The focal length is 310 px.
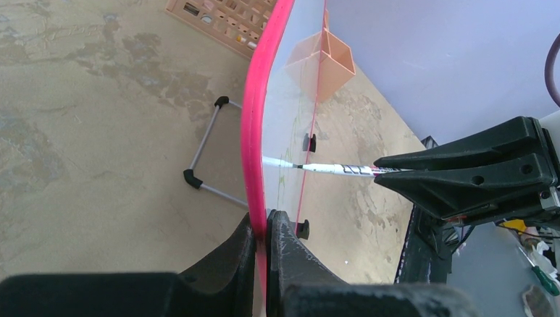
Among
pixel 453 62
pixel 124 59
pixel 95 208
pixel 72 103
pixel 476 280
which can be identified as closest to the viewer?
pixel 95 208

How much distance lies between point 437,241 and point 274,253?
62.6 centimetres

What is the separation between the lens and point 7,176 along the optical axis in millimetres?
259

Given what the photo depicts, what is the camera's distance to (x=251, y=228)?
119 mm

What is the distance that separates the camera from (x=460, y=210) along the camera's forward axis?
0.276 metres

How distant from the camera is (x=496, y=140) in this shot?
9.84 inches

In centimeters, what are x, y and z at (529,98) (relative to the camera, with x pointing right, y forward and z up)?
(59.6, 73.0, 14.5)

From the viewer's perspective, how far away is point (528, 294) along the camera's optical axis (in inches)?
30.74

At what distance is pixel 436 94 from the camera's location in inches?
32.63

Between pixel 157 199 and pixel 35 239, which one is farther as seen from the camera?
pixel 157 199

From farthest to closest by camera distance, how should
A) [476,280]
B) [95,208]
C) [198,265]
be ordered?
[476,280], [95,208], [198,265]

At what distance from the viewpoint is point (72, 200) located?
0.914 ft

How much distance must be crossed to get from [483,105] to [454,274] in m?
0.446

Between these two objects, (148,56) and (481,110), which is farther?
(481,110)

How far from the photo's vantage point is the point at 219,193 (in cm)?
37.5

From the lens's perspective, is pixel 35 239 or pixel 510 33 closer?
pixel 35 239

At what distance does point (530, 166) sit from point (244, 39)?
0.440 metres

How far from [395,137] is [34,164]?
701 mm

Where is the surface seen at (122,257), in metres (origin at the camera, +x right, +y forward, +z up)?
(-0.143, 0.280, -0.090)

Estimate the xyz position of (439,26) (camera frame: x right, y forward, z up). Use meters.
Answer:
(0.386, 0.749, 0.320)

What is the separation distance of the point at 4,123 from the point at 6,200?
73 millimetres

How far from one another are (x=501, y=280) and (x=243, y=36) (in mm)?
798

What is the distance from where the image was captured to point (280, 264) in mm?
85
